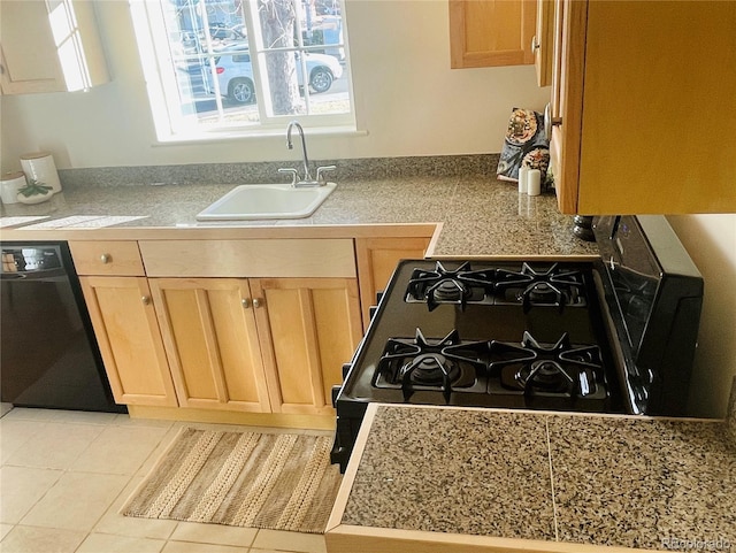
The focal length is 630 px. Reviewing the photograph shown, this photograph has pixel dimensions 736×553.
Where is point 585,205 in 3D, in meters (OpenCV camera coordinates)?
(0.31, -0.10, 0.89)

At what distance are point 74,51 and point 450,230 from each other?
1833 millimetres

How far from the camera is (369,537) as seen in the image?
2.82 ft

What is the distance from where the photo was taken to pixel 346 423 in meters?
1.17

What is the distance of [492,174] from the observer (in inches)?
107

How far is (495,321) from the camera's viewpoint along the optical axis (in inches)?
56.5

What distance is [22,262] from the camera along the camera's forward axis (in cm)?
261

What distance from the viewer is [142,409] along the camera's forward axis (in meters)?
2.88

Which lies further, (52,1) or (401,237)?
(52,1)

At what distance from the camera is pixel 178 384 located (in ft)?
8.89

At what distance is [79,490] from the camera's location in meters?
2.48

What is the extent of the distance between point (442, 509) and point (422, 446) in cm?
14

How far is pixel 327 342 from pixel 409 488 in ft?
5.10

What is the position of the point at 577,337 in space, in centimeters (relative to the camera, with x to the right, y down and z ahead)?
(44, 13, 134)

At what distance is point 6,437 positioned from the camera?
2867 millimetres

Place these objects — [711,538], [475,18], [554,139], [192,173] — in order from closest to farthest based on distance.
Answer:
[711,538], [554,139], [475,18], [192,173]

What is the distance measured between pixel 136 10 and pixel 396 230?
1649mm

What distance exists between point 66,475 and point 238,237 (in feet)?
4.06

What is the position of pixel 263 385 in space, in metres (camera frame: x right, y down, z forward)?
(-0.43, 0.45, 2.62)

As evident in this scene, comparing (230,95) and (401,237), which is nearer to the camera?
(401,237)

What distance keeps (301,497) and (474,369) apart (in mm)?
1348

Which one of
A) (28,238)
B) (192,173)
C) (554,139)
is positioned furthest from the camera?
(192,173)
